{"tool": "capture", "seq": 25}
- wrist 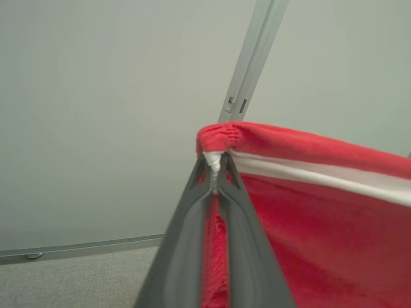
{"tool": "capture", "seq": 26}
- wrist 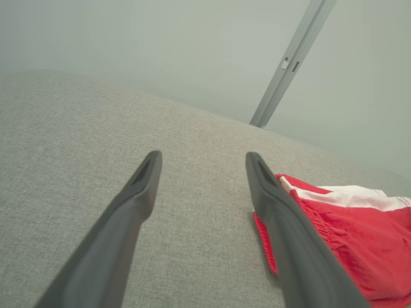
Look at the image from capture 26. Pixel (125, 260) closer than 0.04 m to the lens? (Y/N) N
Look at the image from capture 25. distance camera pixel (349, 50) The depth is 0.520 m.
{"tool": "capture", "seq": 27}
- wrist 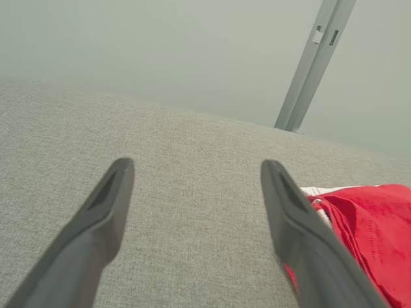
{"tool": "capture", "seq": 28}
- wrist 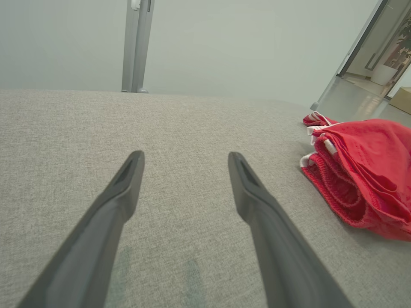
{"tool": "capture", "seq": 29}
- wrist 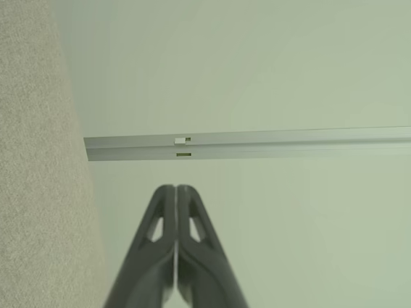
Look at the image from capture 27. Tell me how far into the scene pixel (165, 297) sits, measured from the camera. Looks like 0.212 m.
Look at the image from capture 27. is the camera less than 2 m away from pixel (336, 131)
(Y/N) Y
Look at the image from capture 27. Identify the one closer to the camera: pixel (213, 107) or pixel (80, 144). pixel (80, 144)
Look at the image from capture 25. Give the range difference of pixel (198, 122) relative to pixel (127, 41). Pixel (198, 122) sits 0.126 m further back.
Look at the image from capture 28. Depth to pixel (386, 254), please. Roughly 0.228 m.
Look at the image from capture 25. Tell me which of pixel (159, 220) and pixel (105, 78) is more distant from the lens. pixel (159, 220)
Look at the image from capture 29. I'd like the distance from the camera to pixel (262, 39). About 0.711 m.
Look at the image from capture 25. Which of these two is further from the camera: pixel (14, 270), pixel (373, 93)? I'd go with pixel (373, 93).
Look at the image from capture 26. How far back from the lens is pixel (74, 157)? Looks like 0.234 m.
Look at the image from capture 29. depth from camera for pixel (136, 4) Looks like 0.669 m.
